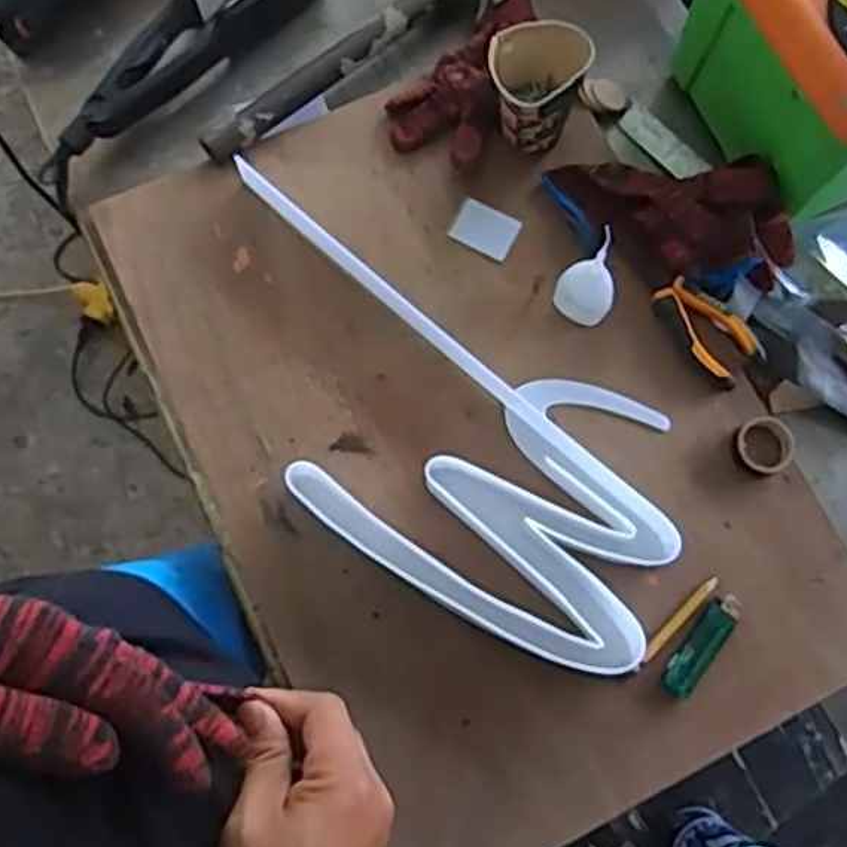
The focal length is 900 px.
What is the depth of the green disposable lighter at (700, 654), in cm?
66.0
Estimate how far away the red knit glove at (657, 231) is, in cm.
73.1
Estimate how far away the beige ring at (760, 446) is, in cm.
69.4
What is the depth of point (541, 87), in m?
0.696
